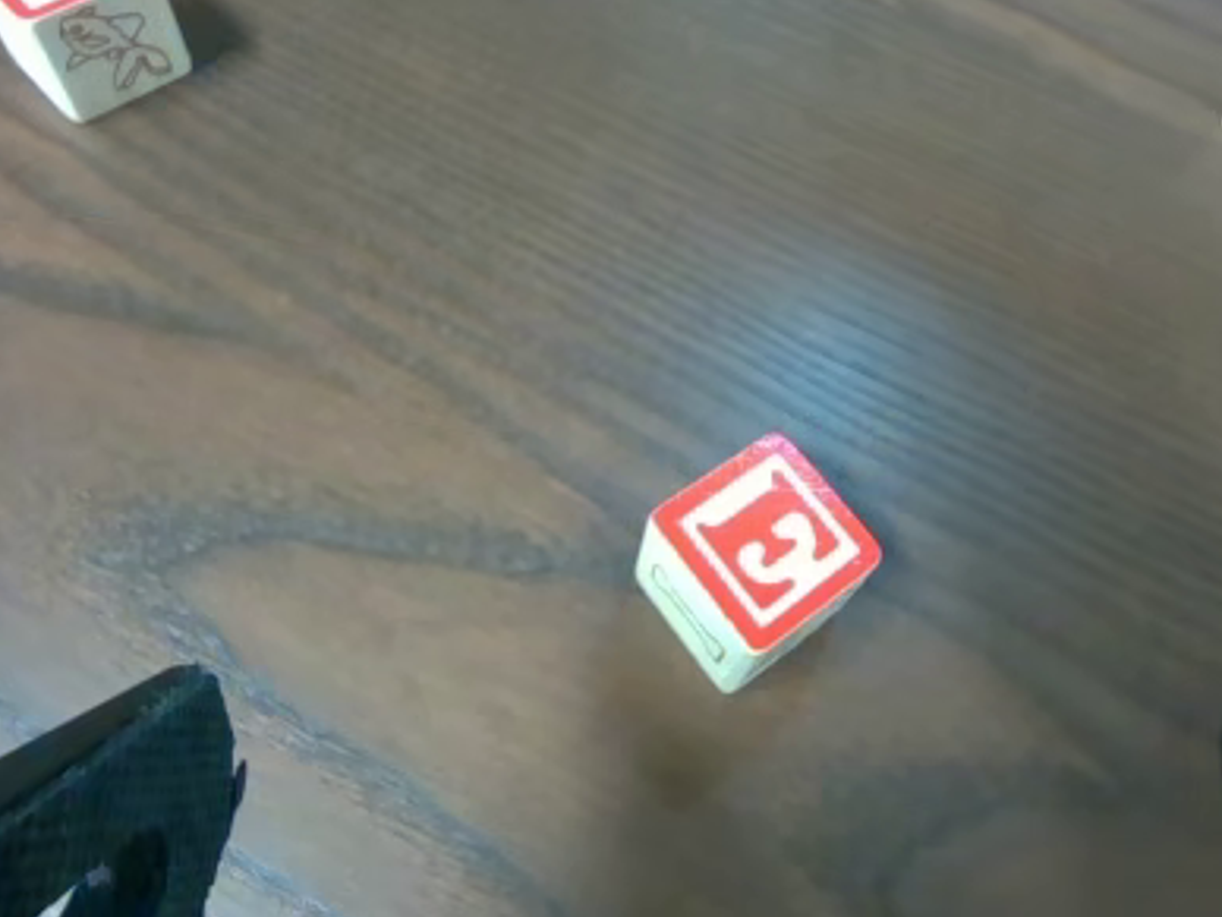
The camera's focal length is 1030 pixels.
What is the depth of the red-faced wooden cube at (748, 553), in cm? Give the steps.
Actual span ≈ 3.2 cm
Edge pixels: (693, 485), (812, 633)
Span in the image = √((812 - 693)² + (633 - 485)²) = 190 px
Depth = focal length · actual span / span in the image = 1030 · 3.2 / 190 = 17.3 cm
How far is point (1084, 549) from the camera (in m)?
0.216
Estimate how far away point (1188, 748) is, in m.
0.198
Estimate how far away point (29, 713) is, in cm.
17.1
